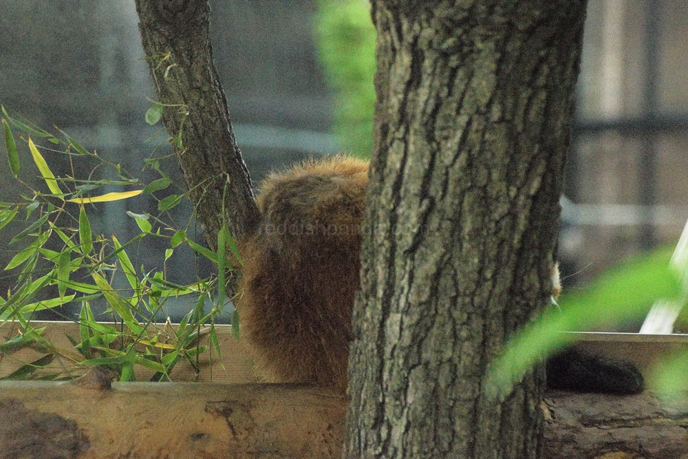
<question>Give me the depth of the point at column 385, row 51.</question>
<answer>29.7in</answer>
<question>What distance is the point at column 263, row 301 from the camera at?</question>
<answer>40.2in</answer>
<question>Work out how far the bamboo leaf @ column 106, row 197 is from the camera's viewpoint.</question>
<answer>42.7in</answer>
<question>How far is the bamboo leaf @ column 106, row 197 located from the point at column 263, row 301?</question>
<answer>9.3in</answer>
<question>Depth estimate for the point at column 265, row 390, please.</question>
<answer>38.8in</answer>
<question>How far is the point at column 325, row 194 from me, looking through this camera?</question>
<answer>39.0in</answer>
